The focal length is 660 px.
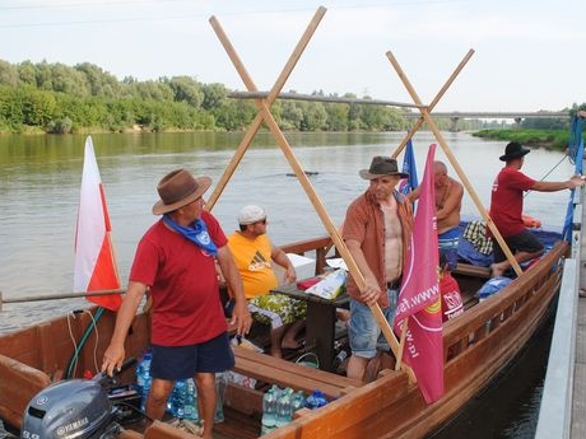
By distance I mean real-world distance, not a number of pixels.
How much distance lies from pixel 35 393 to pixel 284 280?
2.67 metres

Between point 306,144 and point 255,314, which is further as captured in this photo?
point 306,144

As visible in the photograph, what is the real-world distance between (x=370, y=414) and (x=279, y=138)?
2004 mm

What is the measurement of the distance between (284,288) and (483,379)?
215cm

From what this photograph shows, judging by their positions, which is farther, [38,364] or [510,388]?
[510,388]

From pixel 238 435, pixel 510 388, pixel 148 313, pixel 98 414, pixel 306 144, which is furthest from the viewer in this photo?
pixel 306 144

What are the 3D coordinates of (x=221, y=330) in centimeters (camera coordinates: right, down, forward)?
(-46, 71, 420)

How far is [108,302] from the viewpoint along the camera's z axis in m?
5.34

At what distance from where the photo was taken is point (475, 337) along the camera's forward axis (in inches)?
237

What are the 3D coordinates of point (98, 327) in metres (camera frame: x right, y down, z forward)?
(-1.63, 0.91, 5.48)

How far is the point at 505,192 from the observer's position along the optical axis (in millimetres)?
7409

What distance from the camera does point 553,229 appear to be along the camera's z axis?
9849 millimetres

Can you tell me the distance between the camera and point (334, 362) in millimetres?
5752

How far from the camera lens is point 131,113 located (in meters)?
77.9

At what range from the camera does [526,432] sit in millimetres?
6278

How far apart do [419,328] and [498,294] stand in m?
2.02

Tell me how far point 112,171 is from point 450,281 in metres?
26.8

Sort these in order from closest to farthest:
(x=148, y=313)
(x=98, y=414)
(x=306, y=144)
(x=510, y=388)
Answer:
1. (x=98, y=414)
2. (x=148, y=313)
3. (x=510, y=388)
4. (x=306, y=144)

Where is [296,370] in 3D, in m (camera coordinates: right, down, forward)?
(0.02, 1.14, 4.94)

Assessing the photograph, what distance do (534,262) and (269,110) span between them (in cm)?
417

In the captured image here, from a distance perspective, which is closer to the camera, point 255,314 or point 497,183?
point 255,314

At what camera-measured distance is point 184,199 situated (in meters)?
3.85

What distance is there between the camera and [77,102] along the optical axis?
229ft
